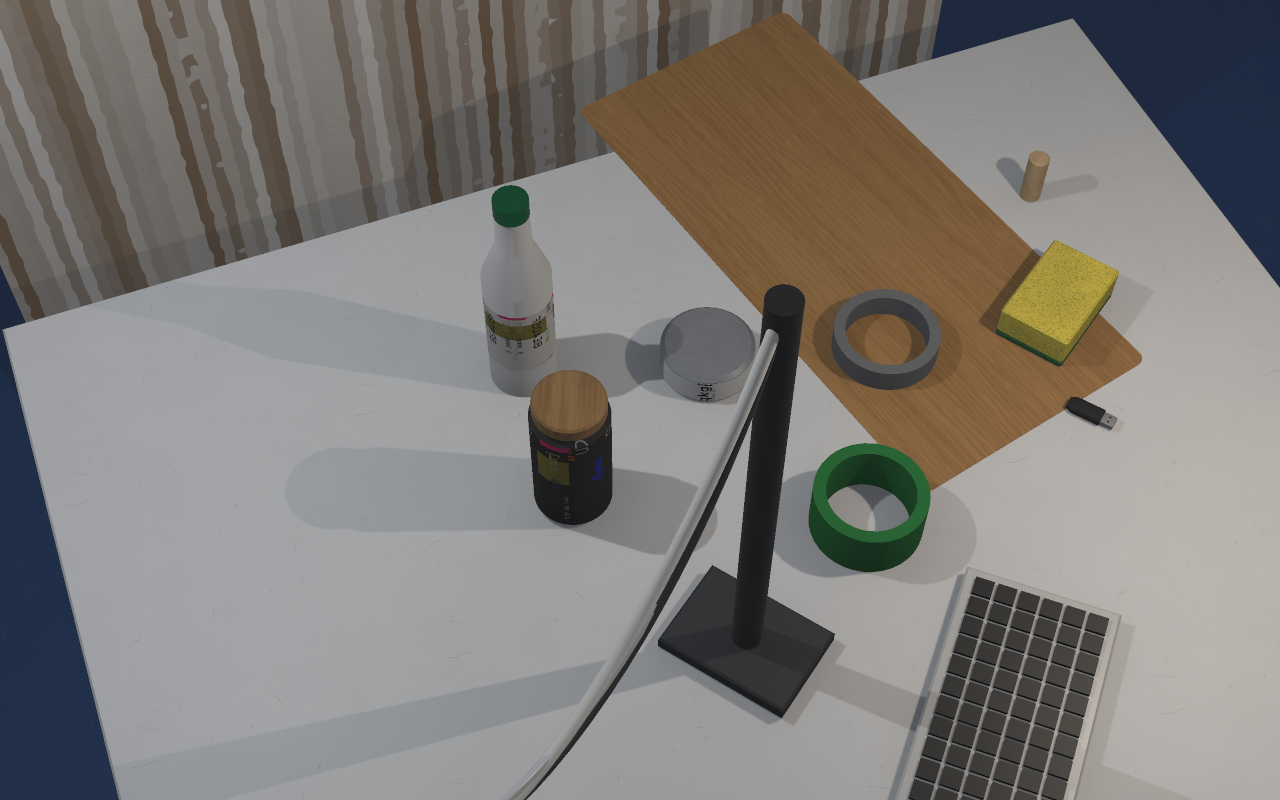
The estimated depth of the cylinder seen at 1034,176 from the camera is 1.72m.
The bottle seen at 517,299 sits 1.50m from the camera.
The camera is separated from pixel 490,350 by 1.58m.
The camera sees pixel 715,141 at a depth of 1.79m.
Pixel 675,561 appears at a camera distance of 1.15m.
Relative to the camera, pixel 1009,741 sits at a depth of 1.41m.
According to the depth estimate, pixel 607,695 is 1.16m from the camera.
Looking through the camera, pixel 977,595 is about 1.49m away.
